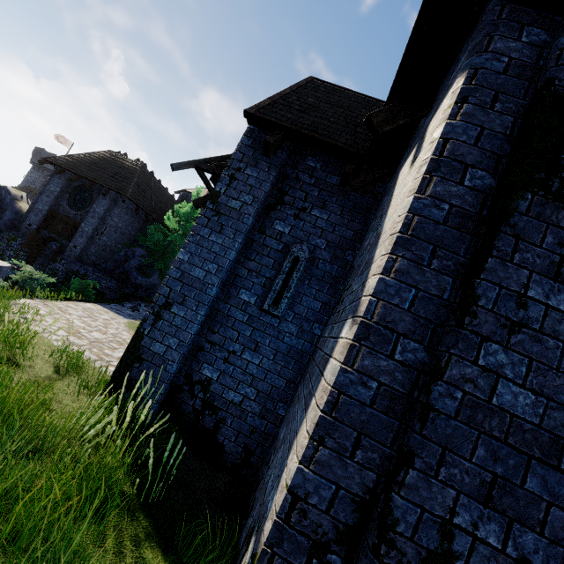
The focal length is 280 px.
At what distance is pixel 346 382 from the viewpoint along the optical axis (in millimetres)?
2049

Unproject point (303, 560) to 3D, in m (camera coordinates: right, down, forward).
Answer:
(0.14, 1.82, 1.85)

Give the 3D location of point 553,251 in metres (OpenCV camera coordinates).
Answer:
(1.86, -0.21, 1.93)

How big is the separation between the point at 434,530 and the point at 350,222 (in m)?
4.58

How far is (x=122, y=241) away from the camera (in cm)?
2080

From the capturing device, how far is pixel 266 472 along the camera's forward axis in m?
3.60

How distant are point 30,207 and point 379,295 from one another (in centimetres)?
2573

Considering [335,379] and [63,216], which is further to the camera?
[63,216]

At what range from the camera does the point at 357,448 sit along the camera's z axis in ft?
6.41

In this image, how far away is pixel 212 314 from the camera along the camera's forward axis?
5.24 metres

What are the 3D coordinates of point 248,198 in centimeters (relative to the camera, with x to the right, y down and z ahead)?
(-63, -160, 541)

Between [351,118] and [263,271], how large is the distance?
4.05m

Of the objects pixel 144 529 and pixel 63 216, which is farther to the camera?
pixel 63 216

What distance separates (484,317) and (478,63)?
2.28m

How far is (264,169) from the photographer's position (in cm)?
550

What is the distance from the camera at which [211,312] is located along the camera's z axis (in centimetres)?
525

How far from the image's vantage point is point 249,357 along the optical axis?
505cm

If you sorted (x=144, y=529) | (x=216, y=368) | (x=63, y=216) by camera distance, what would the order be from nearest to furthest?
(x=144, y=529)
(x=216, y=368)
(x=63, y=216)

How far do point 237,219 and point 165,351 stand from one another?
8.88 ft

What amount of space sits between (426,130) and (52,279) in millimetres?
12727

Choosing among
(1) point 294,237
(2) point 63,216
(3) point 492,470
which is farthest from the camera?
(2) point 63,216

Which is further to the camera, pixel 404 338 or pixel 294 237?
pixel 294 237

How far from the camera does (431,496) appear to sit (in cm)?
170
